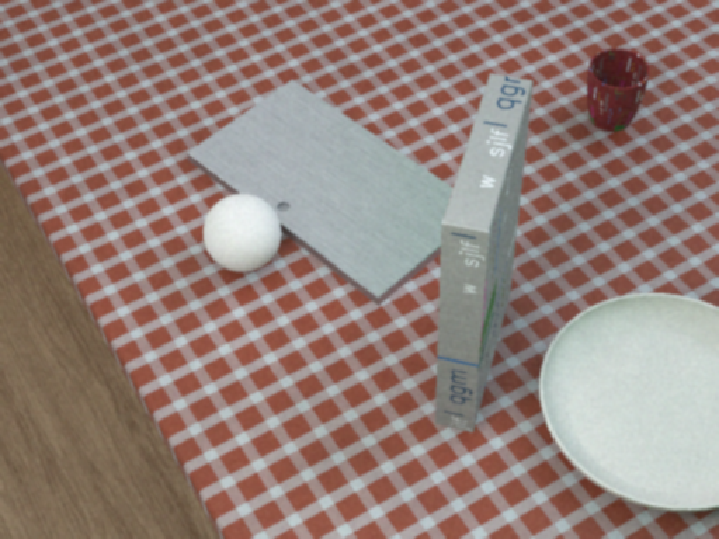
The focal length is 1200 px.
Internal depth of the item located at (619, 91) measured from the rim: 4.9cm
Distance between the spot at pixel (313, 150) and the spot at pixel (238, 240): 13.6cm
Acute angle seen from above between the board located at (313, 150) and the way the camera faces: 43 deg
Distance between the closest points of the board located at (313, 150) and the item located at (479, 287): 3.9cm
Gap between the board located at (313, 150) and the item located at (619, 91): 13.0cm
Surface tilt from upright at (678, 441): 90 deg
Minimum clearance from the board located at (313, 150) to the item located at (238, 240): 1.2cm
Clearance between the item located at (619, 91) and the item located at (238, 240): 27.0cm
